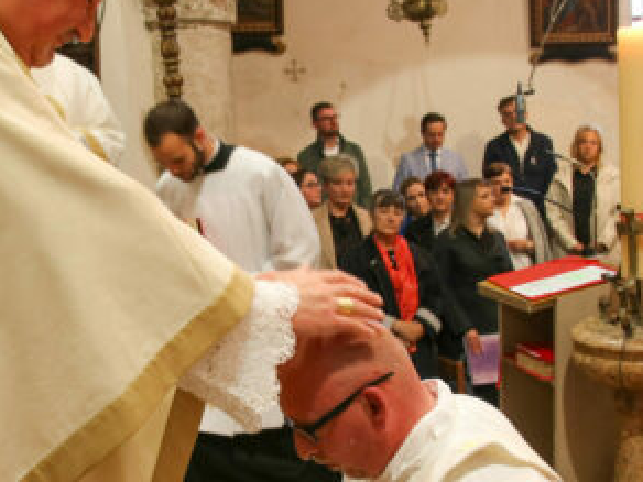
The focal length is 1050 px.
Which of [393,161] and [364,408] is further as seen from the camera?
[393,161]

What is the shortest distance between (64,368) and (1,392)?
9 centimetres

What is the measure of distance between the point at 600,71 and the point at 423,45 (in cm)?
209

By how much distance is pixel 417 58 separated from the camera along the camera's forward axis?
1144cm

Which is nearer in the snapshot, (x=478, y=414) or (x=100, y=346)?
(x=100, y=346)

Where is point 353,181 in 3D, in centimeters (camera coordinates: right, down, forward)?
(20, -38, 683)

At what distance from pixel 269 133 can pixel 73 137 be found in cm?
968

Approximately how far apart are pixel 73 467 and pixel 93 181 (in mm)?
386

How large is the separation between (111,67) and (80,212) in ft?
15.4

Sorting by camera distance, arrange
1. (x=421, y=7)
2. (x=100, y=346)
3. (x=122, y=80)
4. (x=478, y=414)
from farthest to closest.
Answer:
(x=421, y=7)
(x=122, y=80)
(x=478, y=414)
(x=100, y=346)

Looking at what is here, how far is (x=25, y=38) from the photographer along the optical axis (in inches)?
65.2

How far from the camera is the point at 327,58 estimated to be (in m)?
11.3

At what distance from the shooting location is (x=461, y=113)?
38.0 feet

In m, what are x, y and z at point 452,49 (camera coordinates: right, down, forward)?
(1.41, -2.07, 11.55)

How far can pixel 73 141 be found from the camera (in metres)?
1.46

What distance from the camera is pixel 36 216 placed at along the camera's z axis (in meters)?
1.39

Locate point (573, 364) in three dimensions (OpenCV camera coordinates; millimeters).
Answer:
(859, 424, 3648)

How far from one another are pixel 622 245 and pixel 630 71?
52 centimetres

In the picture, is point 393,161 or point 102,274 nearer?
point 102,274

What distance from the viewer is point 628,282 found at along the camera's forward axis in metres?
3.25

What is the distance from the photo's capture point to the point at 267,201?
4891 mm

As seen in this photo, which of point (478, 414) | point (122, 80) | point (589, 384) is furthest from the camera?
point (122, 80)

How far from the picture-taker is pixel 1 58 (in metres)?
1.46
